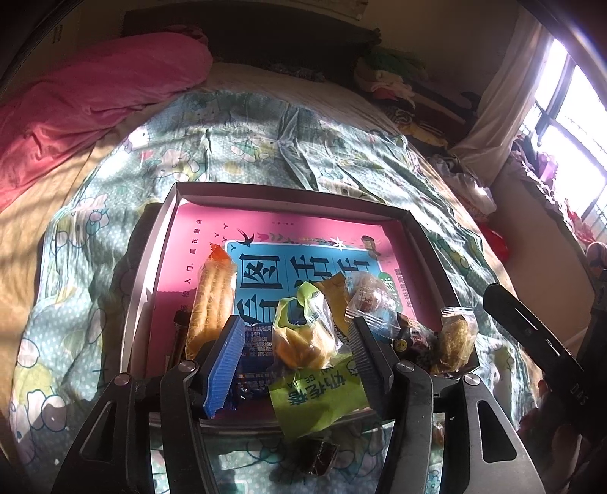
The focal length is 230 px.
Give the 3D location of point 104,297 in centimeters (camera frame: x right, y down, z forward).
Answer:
(-17.2, 3.3, 15.3)

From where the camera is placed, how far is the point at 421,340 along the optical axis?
175mm

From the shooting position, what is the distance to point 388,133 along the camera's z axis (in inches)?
24.38

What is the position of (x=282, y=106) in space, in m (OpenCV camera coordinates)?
(-0.037, -0.354, 0.456)

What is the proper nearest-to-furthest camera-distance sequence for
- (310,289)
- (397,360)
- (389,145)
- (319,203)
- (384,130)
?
(397,360) → (310,289) → (319,203) → (389,145) → (384,130)

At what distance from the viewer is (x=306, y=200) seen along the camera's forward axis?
0.270 m

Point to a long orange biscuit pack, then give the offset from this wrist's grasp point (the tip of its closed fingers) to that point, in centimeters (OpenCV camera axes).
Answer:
(213, 304), offset (-5.0, -0.9, 0.0)

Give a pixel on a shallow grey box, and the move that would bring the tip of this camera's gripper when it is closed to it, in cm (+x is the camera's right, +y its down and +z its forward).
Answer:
[150,262], offset (-12.5, -3.3, 4.0)

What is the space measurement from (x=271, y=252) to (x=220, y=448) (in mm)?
181

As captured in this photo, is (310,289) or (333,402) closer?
(333,402)

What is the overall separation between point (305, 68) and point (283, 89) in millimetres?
786

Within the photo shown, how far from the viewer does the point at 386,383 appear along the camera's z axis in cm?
7.0

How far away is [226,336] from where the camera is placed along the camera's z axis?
0.320ft

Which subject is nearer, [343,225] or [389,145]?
[343,225]

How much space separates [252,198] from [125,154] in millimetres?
259

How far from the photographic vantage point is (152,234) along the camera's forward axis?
17.6 centimetres

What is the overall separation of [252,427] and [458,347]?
0.176 metres

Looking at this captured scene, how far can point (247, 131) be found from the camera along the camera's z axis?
15.38 inches

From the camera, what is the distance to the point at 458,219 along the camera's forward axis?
0.426 meters
